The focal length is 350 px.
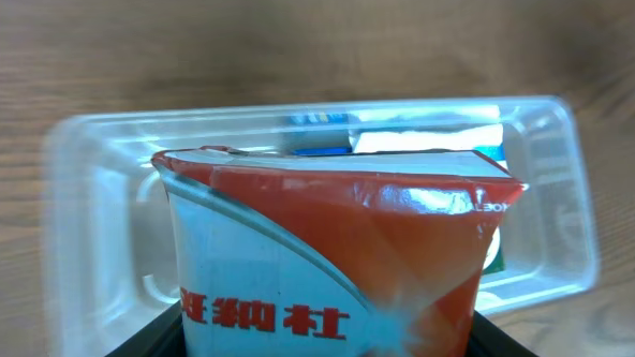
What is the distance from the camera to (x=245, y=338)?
66mm

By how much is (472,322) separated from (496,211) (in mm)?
25

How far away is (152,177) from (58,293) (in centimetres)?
10.2

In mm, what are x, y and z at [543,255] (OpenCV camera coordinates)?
(222, 76, 344)

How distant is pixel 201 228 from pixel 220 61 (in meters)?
0.25

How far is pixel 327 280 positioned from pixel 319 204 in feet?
0.05

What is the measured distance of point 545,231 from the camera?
1.140ft

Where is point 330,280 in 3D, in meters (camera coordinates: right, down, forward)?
(0.002, 0.018, 0.063)

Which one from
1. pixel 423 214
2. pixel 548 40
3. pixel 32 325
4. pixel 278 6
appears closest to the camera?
pixel 423 214

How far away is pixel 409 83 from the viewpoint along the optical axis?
32.7cm

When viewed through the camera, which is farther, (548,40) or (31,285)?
(548,40)

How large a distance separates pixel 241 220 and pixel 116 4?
0.29 meters

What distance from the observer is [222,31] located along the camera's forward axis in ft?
0.94

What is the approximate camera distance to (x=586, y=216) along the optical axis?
36.2 centimetres

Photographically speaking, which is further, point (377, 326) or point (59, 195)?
point (59, 195)

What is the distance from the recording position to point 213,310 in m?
0.07

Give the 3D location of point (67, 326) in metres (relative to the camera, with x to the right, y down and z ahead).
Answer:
(-0.175, 0.103, 0.236)

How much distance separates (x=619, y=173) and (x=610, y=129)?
4.9cm

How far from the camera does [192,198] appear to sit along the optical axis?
6.3cm

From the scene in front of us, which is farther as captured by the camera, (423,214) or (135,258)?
(135,258)

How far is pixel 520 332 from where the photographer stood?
1.074 ft

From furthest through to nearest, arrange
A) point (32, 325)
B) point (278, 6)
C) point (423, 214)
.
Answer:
1. point (278, 6)
2. point (32, 325)
3. point (423, 214)

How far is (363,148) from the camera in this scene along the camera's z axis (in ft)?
0.85
